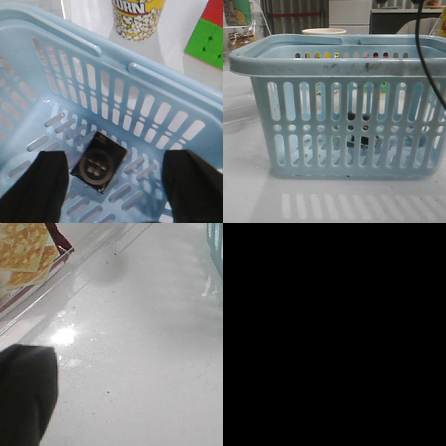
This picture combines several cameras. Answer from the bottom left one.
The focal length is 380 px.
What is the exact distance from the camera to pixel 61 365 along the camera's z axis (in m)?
0.378

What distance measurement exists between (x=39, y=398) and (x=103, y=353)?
27.6 centimetres

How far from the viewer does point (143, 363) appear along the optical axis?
0.370 m

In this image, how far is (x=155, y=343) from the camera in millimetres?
380

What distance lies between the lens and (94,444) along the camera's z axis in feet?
1.115

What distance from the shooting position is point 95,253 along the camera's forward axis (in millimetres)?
446

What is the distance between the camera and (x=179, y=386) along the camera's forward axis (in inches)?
14.02

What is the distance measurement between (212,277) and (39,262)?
188mm

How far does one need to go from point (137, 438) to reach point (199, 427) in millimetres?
54

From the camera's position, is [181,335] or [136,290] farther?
[136,290]

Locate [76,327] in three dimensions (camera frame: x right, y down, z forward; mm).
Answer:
(-35, -7, 398)

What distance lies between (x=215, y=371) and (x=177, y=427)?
6.5cm

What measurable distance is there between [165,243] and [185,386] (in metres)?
0.180

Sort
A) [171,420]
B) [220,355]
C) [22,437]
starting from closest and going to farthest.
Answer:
1. [22,437]
2. [171,420]
3. [220,355]

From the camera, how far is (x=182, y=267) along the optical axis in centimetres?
42.4

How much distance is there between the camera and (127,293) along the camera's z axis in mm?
414

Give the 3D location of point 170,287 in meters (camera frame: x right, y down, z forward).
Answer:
(0.064, -0.051, 0.412)

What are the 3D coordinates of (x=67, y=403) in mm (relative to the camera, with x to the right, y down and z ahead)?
(-38, 61, 359)

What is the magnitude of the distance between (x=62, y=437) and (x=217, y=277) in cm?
22.8

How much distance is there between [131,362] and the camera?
1.222 ft

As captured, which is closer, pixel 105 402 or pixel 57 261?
pixel 105 402

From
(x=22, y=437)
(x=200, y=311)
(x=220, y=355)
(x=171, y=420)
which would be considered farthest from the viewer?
(x=200, y=311)
